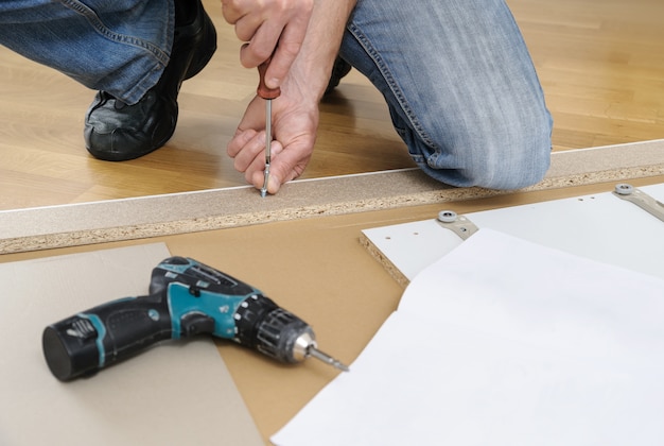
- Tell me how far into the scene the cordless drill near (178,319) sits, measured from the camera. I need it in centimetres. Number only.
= 92.8
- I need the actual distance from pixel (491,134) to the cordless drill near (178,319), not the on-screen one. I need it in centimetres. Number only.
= 40.7
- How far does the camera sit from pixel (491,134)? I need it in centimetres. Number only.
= 118.1
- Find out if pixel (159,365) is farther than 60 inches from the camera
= no
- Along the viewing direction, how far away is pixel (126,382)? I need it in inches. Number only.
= 35.9
